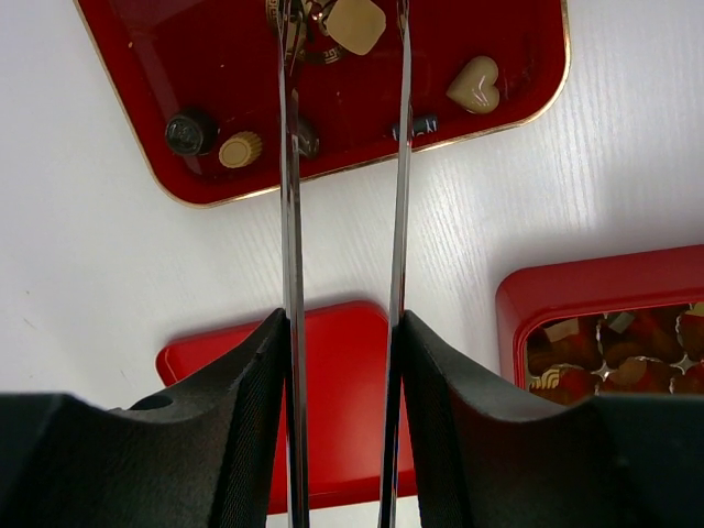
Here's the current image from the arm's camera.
### Do you agree or disagree: the gripper isn't to the left of the cream heart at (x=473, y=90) in the wrist camera image. Return JSON.
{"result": "disagree"}

### If the cream heart were reflected across the gripper in the camera view, which side of the gripper would it end up on, right or left? Return JSON.
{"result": "left"}

### If a grasp were aimed at the exact centre of this view, on which side of the gripper would the shallow red tray at (x=177, y=54) be, left or right? Return JSON.
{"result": "left"}

